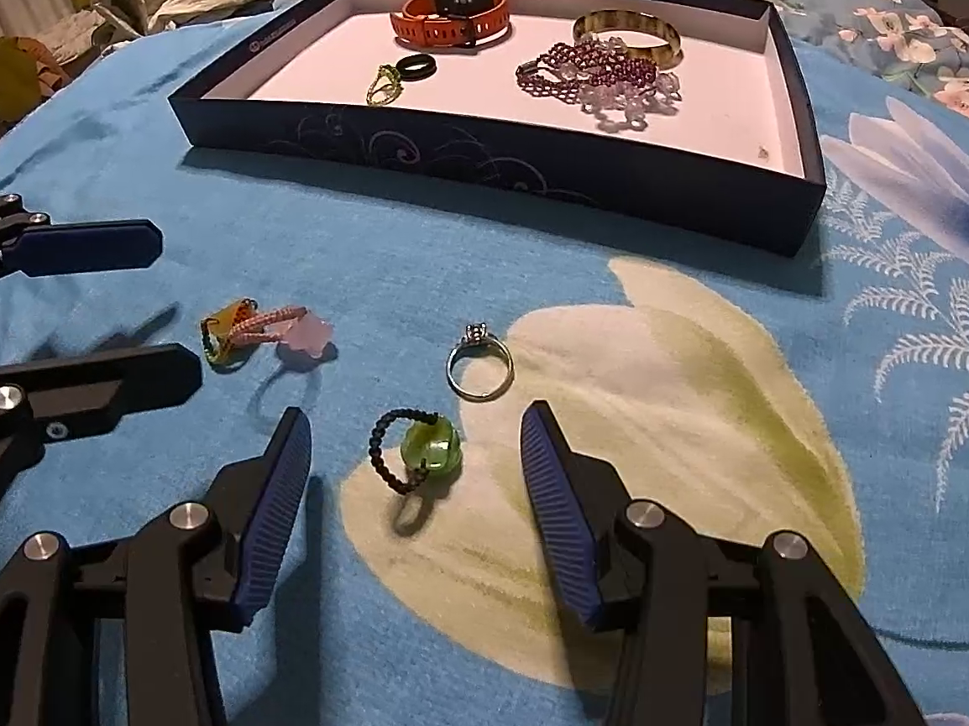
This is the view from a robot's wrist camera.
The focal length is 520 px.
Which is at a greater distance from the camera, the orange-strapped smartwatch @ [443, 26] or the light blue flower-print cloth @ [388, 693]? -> the orange-strapped smartwatch
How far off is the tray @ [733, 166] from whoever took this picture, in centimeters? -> approx. 13.2 centimeters
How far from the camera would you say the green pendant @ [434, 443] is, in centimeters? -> approx. 12.3 centimeters
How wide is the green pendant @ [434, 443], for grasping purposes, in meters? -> approx. 0.015 meters
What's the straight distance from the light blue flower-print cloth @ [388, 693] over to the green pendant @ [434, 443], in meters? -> approx. 0.063 meters
